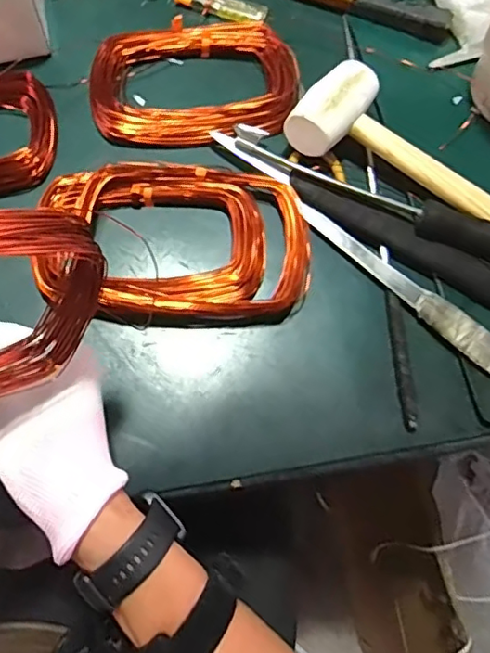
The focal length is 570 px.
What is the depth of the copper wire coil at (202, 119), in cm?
50.1
